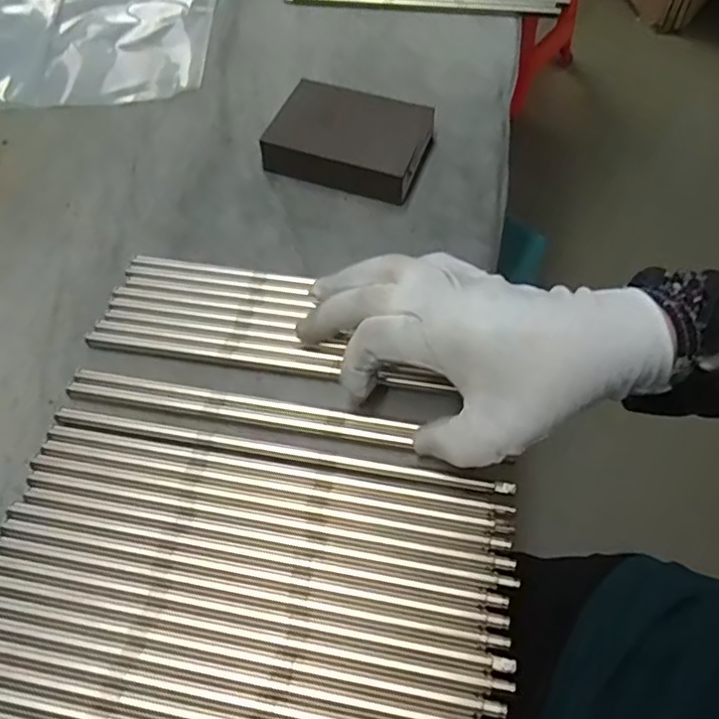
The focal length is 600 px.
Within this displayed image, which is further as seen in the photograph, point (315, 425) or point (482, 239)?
point (482, 239)

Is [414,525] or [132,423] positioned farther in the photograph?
[132,423]

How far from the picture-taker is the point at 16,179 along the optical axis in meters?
0.404

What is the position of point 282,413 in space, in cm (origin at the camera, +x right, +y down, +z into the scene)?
(-3.9, 2.7, 30.0)

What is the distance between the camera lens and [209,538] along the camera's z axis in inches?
10.49

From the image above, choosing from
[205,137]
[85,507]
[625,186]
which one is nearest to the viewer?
[85,507]

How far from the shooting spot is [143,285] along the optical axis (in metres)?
0.345

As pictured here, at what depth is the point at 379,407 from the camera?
30.3 centimetres

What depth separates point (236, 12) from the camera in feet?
1.636

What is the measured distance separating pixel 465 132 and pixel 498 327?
0.691 feet

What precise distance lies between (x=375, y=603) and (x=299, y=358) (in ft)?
0.420

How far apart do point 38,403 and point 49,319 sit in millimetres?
54

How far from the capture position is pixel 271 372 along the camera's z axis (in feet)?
1.033

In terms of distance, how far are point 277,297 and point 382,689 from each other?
0.664 ft

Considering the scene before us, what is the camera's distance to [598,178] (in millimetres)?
1426

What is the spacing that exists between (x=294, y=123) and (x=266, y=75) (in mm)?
100

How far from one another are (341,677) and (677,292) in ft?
0.720

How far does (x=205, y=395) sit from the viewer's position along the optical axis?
0.305 metres

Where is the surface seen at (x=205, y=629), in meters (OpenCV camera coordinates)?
(-0.064, 0.112, 0.248)

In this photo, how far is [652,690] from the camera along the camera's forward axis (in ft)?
0.928

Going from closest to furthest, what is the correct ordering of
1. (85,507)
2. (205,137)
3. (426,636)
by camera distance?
(426,636), (85,507), (205,137)

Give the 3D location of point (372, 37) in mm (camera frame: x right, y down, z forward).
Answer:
(11, -262, 483)

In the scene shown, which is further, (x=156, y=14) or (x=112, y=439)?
(x=156, y=14)
